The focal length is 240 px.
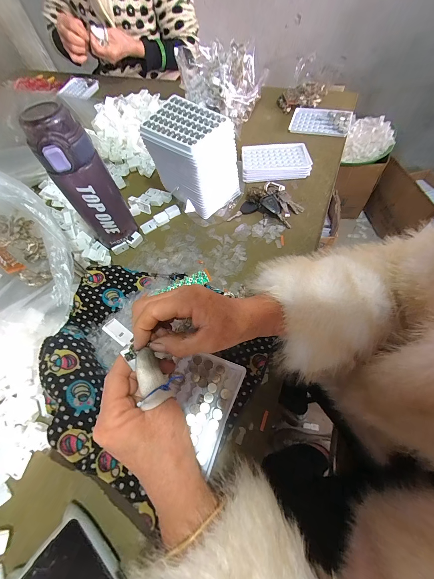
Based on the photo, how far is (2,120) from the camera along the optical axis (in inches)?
24.59

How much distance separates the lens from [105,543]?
0.232 m

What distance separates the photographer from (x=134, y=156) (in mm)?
542

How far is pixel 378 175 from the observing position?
1.061 metres

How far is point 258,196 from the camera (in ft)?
1.435

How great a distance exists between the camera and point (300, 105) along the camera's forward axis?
575 mm

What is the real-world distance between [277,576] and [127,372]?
0.611 ft

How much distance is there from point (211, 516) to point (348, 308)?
0.737 ft

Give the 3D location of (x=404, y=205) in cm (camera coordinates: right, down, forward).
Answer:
(84.6, -38.1, 107.8)

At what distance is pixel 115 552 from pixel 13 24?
89.79 inches

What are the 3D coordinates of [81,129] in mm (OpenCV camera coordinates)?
(-168, -198, 295)

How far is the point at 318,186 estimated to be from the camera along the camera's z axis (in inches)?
17.91

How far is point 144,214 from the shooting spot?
1.553 ft

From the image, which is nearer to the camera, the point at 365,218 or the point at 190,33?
the point at 190,33

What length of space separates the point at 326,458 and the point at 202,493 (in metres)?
0.627

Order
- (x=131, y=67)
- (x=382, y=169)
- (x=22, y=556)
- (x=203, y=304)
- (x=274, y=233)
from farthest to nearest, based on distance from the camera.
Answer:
(x=382, y=169)
(x=131, y=67)
(x=274, y=233)
(x=22, y=556)
(x=203, y=304)

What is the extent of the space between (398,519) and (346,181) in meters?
1.204

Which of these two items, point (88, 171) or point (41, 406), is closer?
point (41, 406)

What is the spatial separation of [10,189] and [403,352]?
48.5cm

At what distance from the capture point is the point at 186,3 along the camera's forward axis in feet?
2.474

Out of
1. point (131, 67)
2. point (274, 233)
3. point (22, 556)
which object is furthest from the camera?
point (131, 67)

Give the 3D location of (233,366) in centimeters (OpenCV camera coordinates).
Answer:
(2.1, 9.5, 29.6)
